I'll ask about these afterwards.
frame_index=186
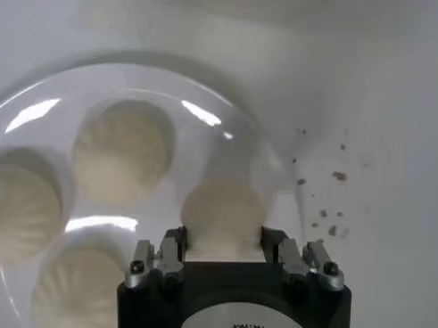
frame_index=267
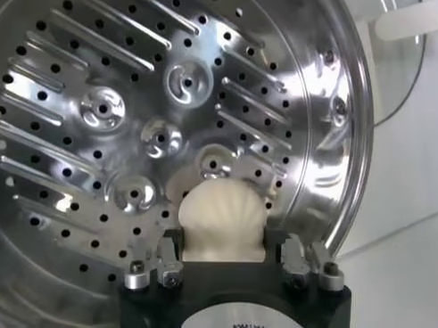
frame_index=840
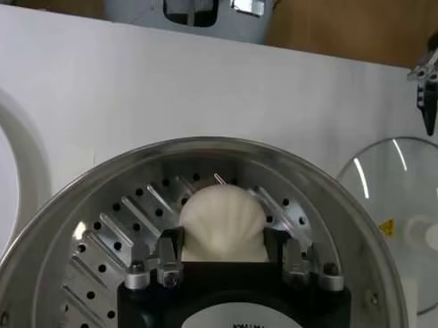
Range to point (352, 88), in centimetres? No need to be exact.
47
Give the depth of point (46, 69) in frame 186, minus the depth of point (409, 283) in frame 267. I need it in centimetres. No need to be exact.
-12
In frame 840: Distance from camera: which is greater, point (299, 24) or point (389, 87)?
point (299, 24)
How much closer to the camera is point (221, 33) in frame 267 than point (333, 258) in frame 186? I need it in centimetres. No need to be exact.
5
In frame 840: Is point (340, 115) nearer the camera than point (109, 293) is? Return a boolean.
False
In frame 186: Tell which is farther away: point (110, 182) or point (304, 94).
point (304, 94)
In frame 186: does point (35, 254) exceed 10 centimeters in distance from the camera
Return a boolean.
True
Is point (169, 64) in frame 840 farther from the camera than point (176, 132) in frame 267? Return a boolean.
True
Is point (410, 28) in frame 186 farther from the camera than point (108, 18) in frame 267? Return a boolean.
True
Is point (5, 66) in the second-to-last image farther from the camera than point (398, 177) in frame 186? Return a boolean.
False
